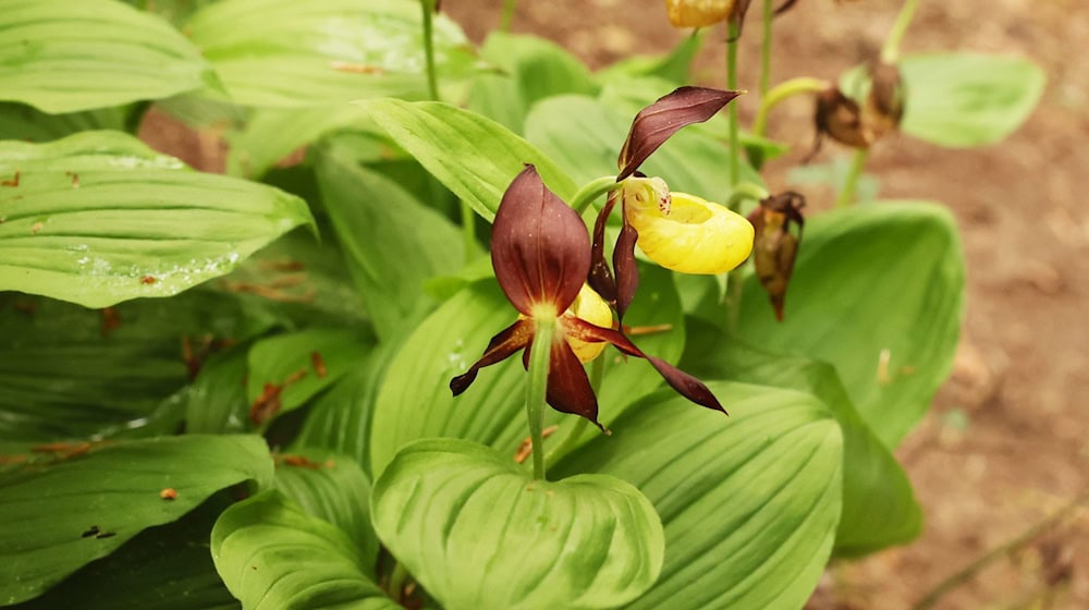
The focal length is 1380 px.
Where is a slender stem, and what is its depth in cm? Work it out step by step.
Pixel: (733, 107)
Edges: (731, 22), (735, 183)
Size in pixels = √((735 - 731)² + (183 - 22)²) = 161 px
True size ≈ 5.9 cm
Distance from the camera = focal length × true size / size in pixels = 1380 × 5.9 / 161 = 50.6 cm
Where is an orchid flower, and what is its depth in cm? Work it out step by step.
Pixel: (557, 301)
Edges: (504, 194), (600, 427)
Size in pixels = √((600 - 504)² + (427 - 194)²) = 252 px
True size ≈ 6.7 cm
Distance from the camera = focal length × true size / size in pixels = 1380 × 6.7 / 252 = 36.7 cm
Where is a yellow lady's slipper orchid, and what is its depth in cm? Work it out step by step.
Pixel: (686, 229)
Edges: (624, 202), (747, 256)
Size in pixels = √((747 - 624)² + (256 - 202)²) = 134 px
True size ≈ 3.7 cm
Distance from the camera = focal length × true size / size in pixels = 1380 × 3.7 / 134 = 38.1 cm
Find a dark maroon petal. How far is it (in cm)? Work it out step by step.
Pixel: (659, 364)
Edges: (565, 316), (725, 410)
Size in pixels = √((725 - 565)² + (410 - 316)²) = 186 px
True size ≈ 5.0 cm
Distance from the camera = focal length × true size / size in pixels = 1380 × 5.0 / 186 = 37.1 cm
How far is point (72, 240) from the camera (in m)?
0.421
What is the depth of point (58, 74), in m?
0.476
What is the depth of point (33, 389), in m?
0.531
